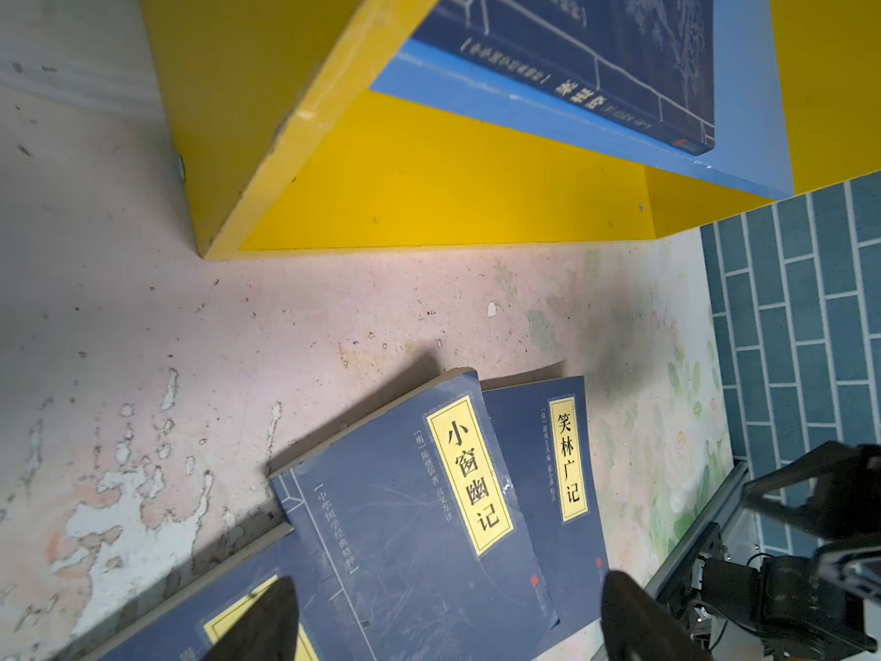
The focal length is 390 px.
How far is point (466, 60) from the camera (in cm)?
9.0
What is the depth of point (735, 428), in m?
0.726
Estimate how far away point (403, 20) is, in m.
0.070
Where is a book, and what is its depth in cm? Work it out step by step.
Pixel: (399, 502)
Opposite edges: (325, 596), (518, 504)
Span in the image = sqrt((518 - 325)^2 + (596 - 504)^2) = 214 px
Real span: about 12.7 cm
Distance = focal length * real span / span in the image = 390 * 12.7 / 214 = 23.1 cm
